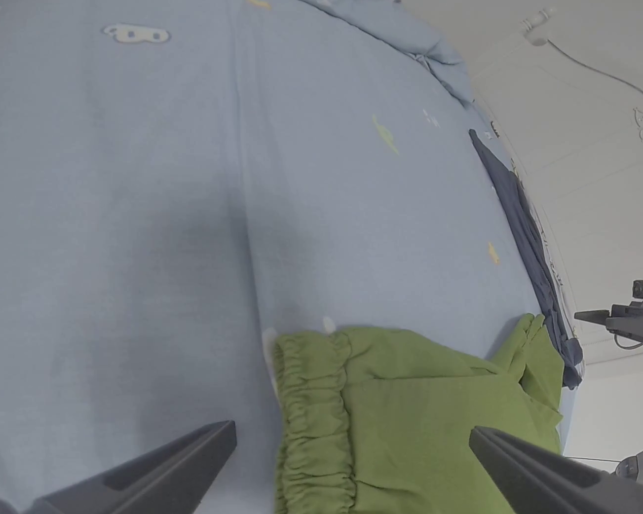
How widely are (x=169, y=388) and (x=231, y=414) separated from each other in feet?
0.083

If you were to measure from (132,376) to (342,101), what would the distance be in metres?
0.258

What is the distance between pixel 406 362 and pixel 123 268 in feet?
0.445

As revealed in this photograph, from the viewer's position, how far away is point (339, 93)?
0.769ft

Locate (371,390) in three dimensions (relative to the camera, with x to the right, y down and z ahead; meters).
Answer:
(0.022, 0.061, 0.105)

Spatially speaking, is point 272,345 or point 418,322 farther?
point 418,322

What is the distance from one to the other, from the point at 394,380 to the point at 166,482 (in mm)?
103

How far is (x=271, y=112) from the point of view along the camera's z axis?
168mm

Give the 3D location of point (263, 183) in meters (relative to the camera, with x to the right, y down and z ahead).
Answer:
(-0.032, -0.041, 0.140)

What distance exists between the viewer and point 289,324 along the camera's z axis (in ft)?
0.376

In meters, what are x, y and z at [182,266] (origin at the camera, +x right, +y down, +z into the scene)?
(-0.057, 0.002, 0.100)

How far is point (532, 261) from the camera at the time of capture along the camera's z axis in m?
0.460

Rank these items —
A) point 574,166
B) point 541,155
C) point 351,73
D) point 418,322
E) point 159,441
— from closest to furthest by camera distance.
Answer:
1. point 159,441
2. point 418,322
3. point 351,73
4. point 574,166
5. point 541,155

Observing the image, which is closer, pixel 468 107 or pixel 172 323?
pixel 172 323

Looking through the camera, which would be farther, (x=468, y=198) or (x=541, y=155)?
(x=541, y=155)

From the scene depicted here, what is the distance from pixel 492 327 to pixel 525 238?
16.08 inches

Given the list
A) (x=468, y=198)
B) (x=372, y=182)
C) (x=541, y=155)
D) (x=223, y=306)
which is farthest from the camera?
(x=541, y=155)

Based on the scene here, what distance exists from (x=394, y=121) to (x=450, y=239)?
154 mm

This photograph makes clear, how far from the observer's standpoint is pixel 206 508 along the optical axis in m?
0.063

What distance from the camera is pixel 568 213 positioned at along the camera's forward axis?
2.134 ft

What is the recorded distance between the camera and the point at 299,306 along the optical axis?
0.122 meters

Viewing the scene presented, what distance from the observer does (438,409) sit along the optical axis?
0.111 meters

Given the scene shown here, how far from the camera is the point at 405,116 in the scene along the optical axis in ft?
1.018
